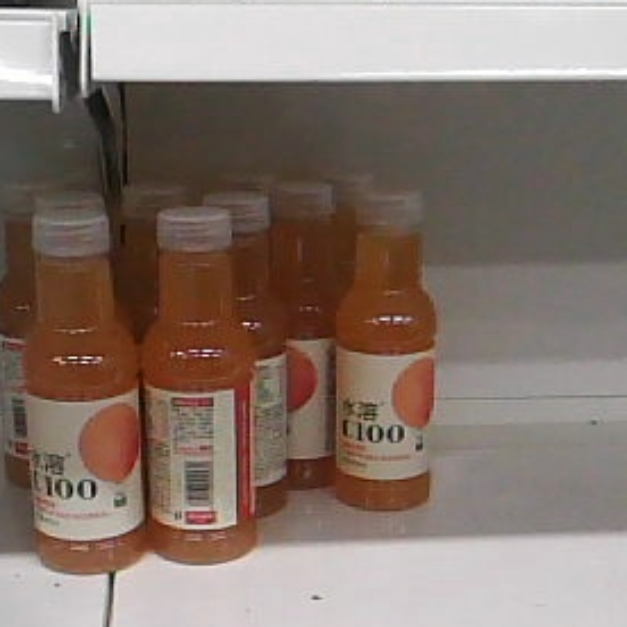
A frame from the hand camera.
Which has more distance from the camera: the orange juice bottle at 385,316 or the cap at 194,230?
The orange juice bottle

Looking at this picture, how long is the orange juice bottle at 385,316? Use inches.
Roughly 7.8 in

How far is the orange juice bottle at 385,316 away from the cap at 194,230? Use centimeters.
Roughly 14.6 cm

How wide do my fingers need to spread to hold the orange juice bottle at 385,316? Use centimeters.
Roughly 5.9 cm

